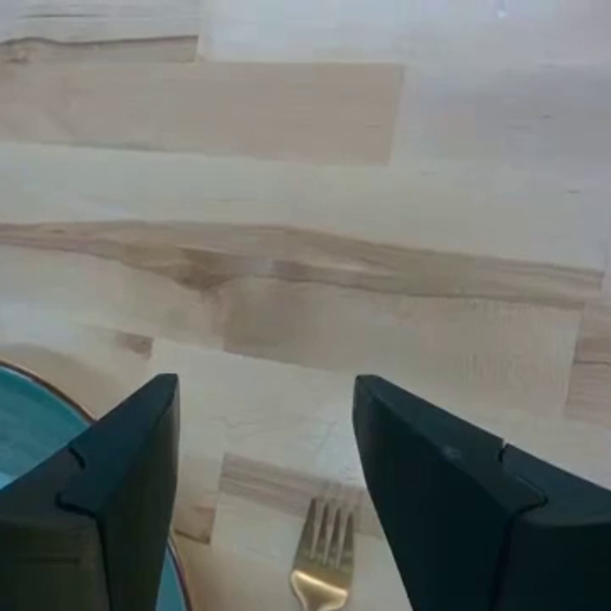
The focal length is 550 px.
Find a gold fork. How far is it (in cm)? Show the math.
Position in the image: (326, 542)
Opposite edges: (297, 551), (351, 559)
Apparent size = √((351 − 297)² + (559 − 551)²) = 55 px
Physical size ≈ 2.2 cm
Distance = focal length × physical size / apparent size = 550 × 2.2 / 55 = 22.0 cm
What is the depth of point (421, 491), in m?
0.081
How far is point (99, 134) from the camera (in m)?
0.277
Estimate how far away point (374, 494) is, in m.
0.095
